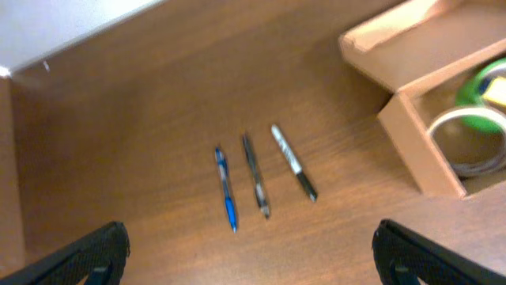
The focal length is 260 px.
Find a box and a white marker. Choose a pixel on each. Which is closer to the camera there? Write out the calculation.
Box: pixel (422, 46), depth ≈ 34.1 cm
White marker: pixel (294, 163), depth ≈ 40.8 cm
Compare the depths: 34.1 < 40.8
Answer: box
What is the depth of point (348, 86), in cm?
41.7
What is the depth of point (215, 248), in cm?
42.3
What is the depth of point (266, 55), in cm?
45.9
